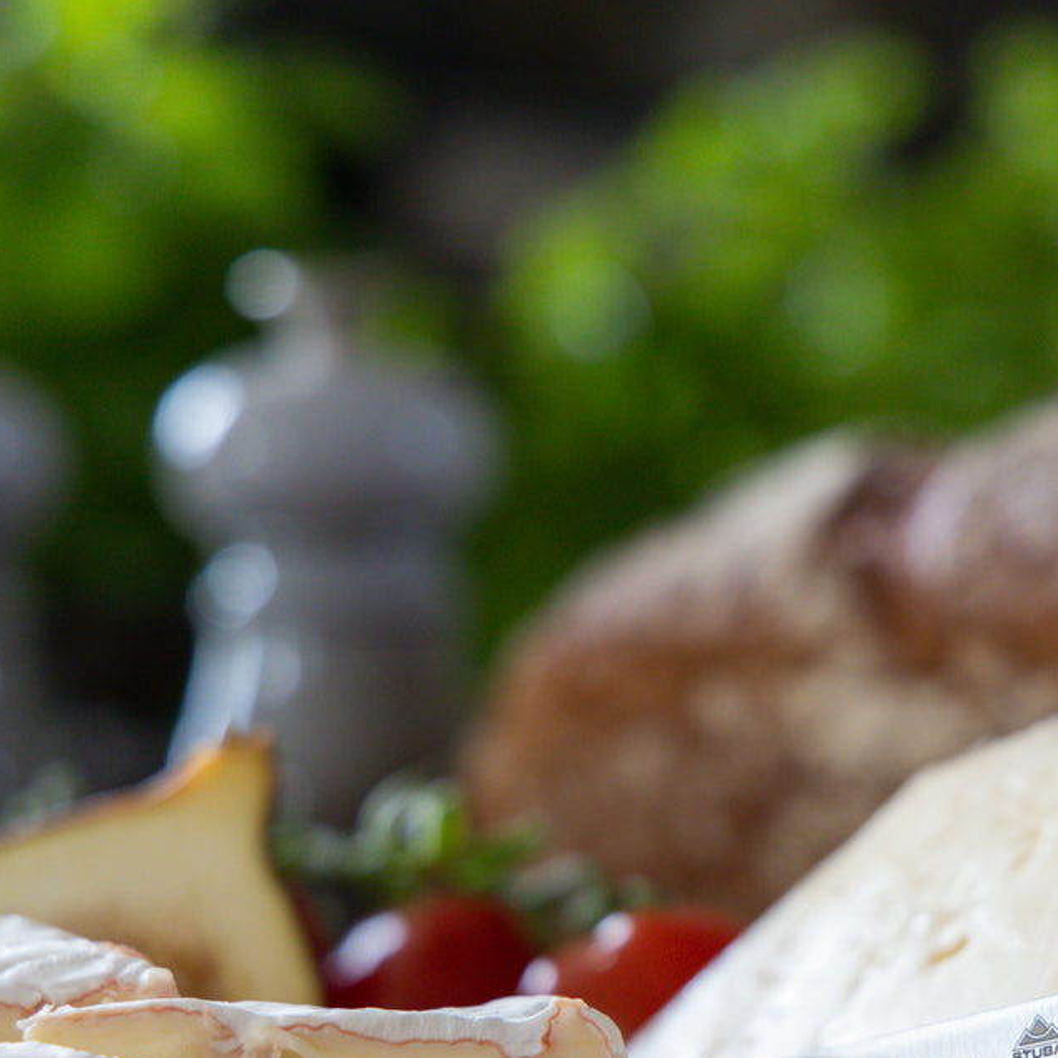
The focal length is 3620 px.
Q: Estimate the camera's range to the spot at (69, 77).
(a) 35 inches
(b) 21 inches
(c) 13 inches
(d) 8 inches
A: a
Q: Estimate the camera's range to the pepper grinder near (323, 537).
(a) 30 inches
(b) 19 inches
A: a
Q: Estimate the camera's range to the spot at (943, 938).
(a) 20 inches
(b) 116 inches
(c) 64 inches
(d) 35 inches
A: a
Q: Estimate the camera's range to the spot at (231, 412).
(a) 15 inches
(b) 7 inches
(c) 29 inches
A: c
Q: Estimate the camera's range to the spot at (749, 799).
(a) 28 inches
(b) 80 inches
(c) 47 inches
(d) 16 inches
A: a
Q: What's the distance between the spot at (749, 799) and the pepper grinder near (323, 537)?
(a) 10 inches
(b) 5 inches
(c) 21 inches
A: b
